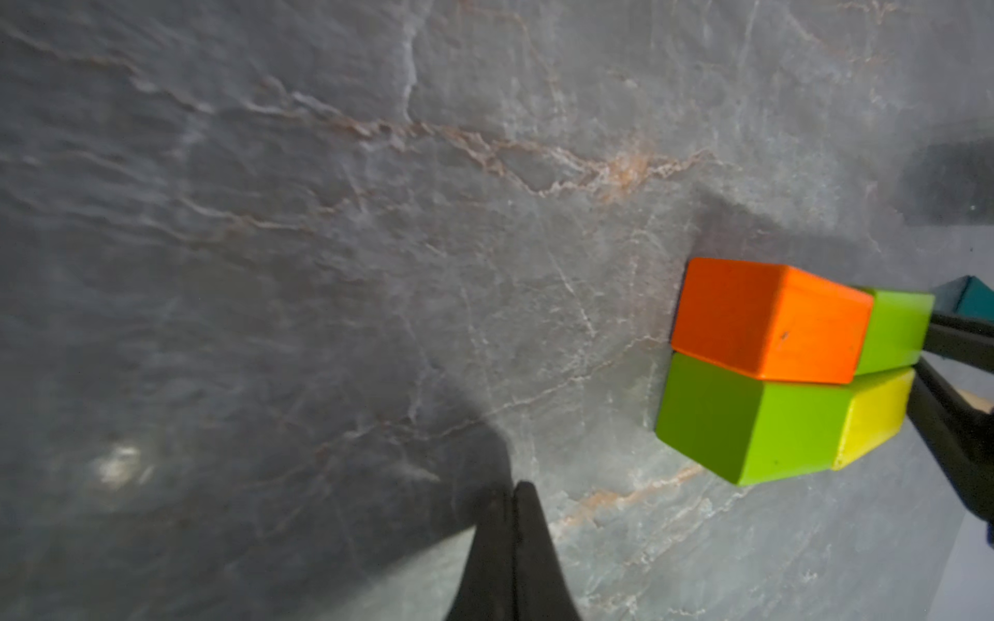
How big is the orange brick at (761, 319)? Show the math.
True size: about 6.2 cm
Endpoints: (680, 298), (861, 345)
Apparent size = sqrt((861 - 680)^2 + (345 - 298)^2) = 187 px
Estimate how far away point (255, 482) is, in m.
0.070
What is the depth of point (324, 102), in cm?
6.5
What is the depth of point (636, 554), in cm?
13.1
